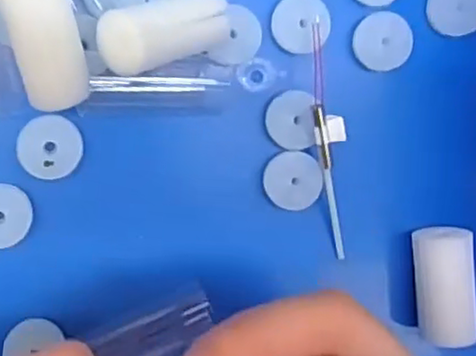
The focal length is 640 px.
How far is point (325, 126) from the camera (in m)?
0.225
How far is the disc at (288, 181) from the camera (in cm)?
23.1
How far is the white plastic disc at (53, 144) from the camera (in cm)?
21.4
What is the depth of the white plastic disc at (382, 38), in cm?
23.3
